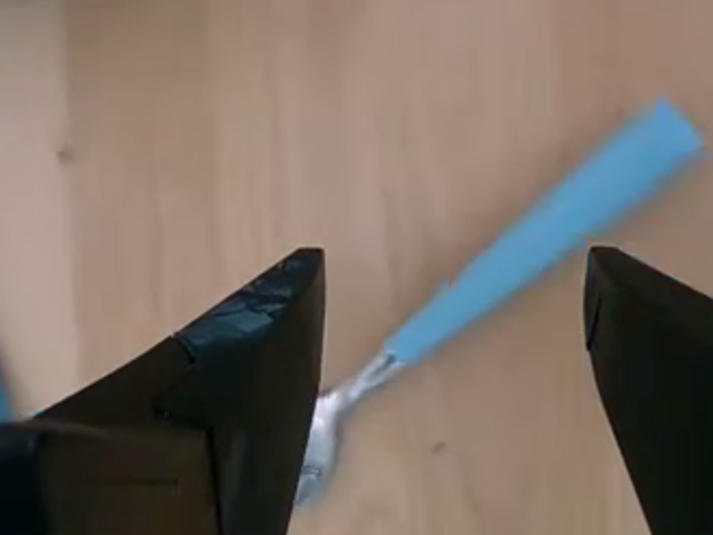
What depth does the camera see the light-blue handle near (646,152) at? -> About 16.2 cm from the camera.
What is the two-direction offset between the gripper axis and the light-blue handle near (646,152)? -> 5.0 cm right and 0.3 cm up should do it.
